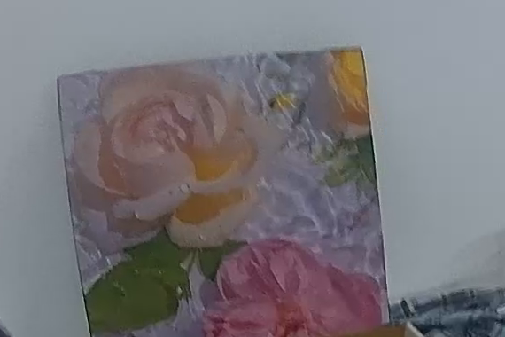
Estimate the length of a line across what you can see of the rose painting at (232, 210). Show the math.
Real size ≈ 29.8 cm
Opposite edges: (73, 227), (377, 195)
Size in pixels = √((377 − 73)² + (227 − 195)²) = 306 px
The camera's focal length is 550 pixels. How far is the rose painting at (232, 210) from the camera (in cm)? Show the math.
Distance = focal length × real size ÷ size in pixels = 550 × 29.8 ÷ 306 = 53.6 cm
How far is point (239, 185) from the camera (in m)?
0.513
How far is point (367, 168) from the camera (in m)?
0.537
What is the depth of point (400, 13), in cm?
55.1
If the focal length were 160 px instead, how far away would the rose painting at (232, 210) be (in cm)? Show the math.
Distance = focal length × real size ÷ size in pixels = 160 × 29.8 ÷ 306 = 15.6 cm
